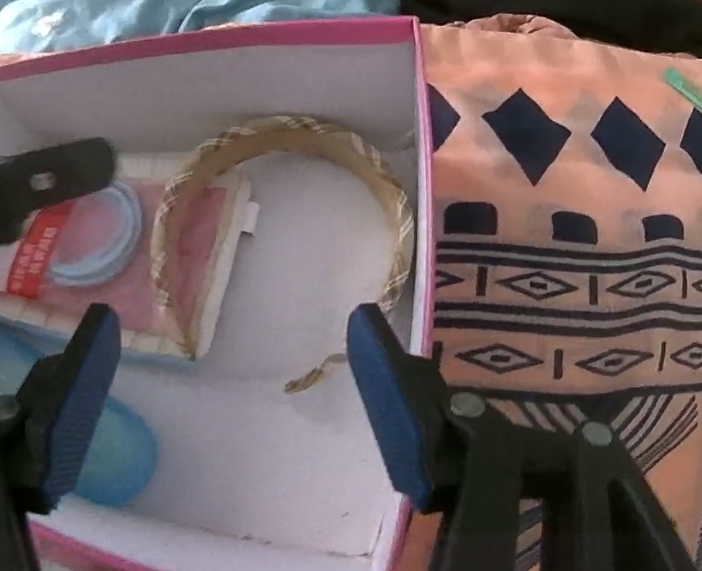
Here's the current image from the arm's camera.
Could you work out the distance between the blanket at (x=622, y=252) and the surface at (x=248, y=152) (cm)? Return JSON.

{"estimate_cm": 24.3}

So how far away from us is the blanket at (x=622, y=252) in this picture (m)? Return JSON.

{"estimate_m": 0.259}

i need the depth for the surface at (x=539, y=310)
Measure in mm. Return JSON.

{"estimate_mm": 254}

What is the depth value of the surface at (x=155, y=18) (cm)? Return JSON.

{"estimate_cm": 50.3}

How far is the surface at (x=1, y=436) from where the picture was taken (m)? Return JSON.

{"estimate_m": 0.061}

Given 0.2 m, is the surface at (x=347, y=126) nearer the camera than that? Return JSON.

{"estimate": false}

